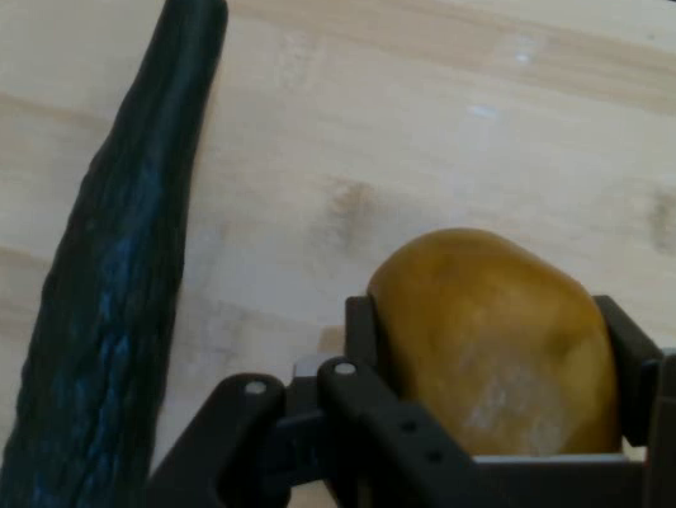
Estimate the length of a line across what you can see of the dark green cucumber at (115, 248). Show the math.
True span: about 3.2 cm
Edge pixels: (62, 237), (183, 264)
Apparent span = sqrt((183 - 62)^2 + (264 - 237)^2) = 124 px
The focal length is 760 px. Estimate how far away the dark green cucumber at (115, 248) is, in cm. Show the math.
Depth = focal length * true span / apparent span = 760 * 3.2 / 124 = 19.6 cm
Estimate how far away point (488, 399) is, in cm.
14.3
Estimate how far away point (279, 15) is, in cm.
26.0
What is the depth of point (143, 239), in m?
0.198
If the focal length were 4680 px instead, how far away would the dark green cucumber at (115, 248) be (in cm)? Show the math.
Depth = focal length * true span / apparent span = 4680 * 3.2 / 124 = 120.8 cm
